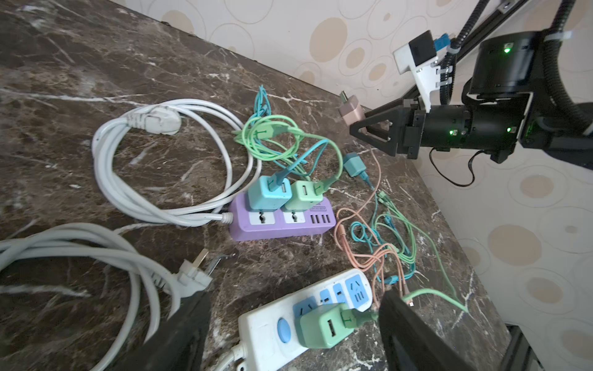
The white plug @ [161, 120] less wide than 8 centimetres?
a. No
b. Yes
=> b. Yes
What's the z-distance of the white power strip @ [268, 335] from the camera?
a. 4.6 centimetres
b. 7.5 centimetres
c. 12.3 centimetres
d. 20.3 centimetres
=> d. 20.3 centimetres
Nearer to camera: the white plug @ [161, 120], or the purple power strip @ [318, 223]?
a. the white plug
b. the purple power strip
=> a. the white plug
